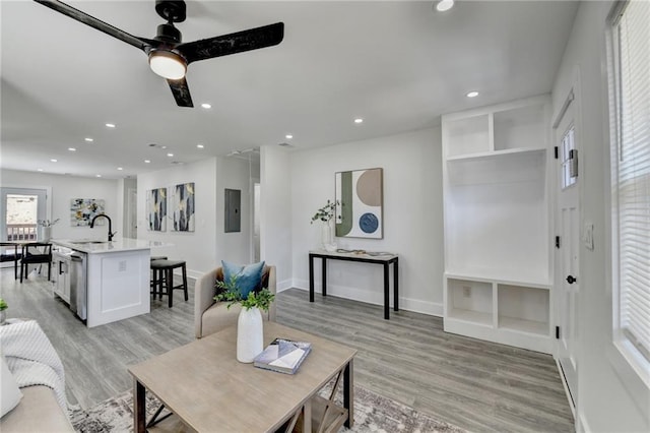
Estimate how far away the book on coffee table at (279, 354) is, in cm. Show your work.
Edge pixels: (254, 365), (310, 345)
Physical size ~ 35.1 cm
Size in the image = sqrt((310 - 254)**2 + (365 - 345)**2) = 59 px
Focal length ~ 280 px
Depth = focal length * physical size / size in the image = 280 * 35.1 / 59 = 166.6 cm
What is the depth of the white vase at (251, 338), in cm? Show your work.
Edge pixels: (251, 307), (249, 363)
Physical size ~ 32.6 cm
Size in the image = sqrt((251 - 249)**2 + (363 - 307)**2) = 56 px
Depth = focal length * physical size / size in the image = 280 * 32.6 / 56 = 163.0 cm
